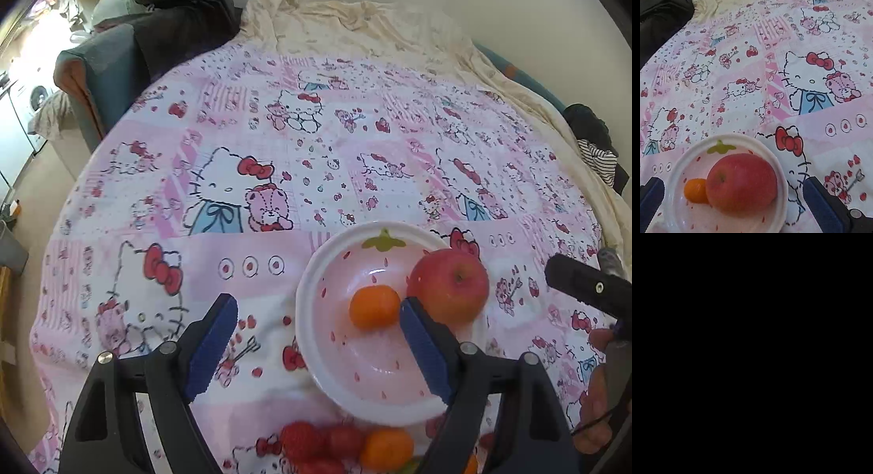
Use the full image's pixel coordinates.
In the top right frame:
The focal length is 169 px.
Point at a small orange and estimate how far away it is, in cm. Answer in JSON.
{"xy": [696, 191], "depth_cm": 22.2}
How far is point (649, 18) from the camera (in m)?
0.75
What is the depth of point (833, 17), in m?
0.27
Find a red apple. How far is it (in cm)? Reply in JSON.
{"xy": [741, 185], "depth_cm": 16.3}
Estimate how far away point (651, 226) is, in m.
0.25
